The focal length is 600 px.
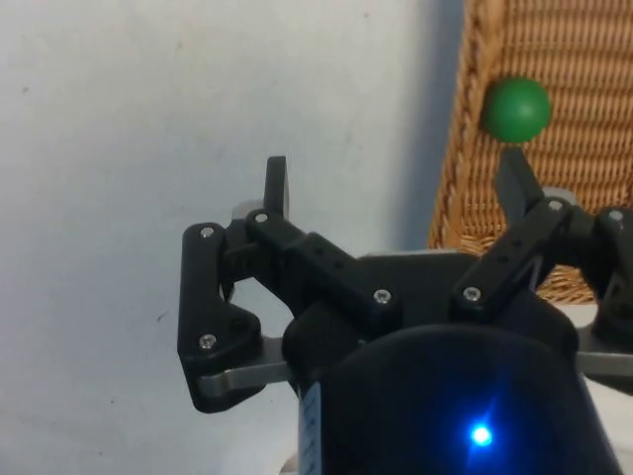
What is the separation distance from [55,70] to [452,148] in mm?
273

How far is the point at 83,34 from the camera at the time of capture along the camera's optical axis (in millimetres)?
401

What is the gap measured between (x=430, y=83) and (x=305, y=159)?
0.11 m

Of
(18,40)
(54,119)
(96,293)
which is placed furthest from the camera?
(96,293)

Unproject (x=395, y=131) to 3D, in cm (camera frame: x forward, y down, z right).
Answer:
(44.8, -8.7, 5.7)

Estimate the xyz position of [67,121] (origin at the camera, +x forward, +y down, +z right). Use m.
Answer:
(0.436, -0.091, -0.180)

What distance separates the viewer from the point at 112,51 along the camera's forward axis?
1.340 feet

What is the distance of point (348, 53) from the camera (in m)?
0.41

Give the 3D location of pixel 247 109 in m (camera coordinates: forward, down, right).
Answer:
(0.433, -0.100, -0.051)

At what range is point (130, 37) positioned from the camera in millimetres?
403

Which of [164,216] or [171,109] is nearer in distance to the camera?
[171,109]

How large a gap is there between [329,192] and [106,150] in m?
0.17

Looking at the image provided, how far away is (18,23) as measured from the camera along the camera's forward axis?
1.299 ft

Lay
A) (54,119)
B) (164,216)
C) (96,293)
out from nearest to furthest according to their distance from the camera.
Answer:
(54,119) < (164,216) < (96,293)

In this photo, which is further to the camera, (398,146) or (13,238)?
(13,238)

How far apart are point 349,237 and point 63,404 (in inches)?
13.49

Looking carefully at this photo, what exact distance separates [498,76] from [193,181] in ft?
0.77

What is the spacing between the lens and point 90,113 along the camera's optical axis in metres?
0.43

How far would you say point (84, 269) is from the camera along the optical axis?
1.678 ft

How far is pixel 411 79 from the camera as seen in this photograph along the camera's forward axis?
1.395 ft

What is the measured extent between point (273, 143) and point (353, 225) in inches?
3.81

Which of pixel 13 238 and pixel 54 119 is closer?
pixel 54 119

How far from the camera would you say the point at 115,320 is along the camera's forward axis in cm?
54.5
